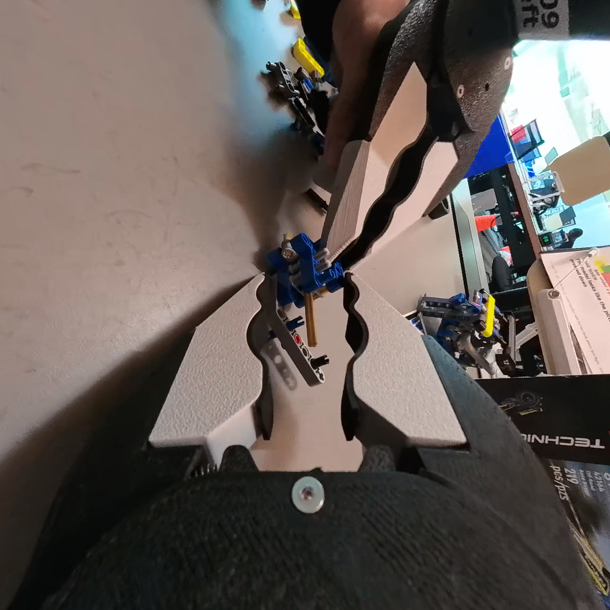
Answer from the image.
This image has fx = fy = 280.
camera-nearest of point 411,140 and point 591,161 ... point 411,140
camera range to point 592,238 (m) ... 4.38
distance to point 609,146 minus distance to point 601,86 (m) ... -2.49
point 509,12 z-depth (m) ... 0.14
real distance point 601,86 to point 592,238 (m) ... 2.15
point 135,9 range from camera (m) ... 0.14
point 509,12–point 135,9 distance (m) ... 0.19
